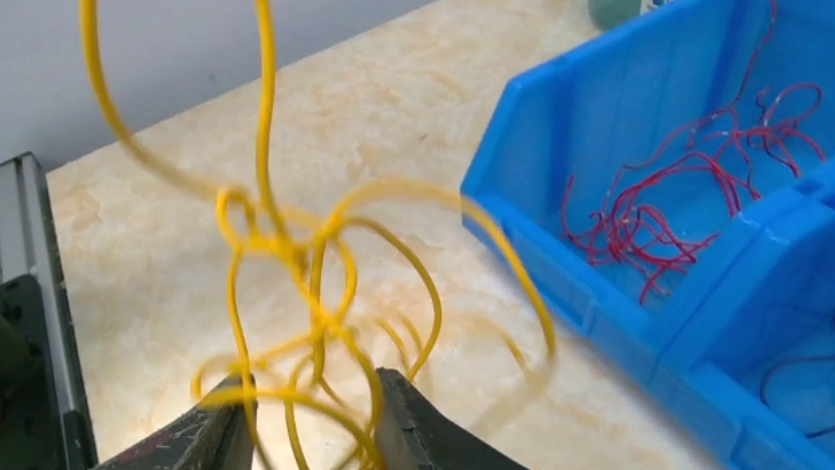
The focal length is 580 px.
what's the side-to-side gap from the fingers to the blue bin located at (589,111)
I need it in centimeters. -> 15.9 centimeters to the right
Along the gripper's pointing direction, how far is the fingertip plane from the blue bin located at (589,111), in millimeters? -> roughly 228 millimeters
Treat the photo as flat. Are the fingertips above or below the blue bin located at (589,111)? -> below
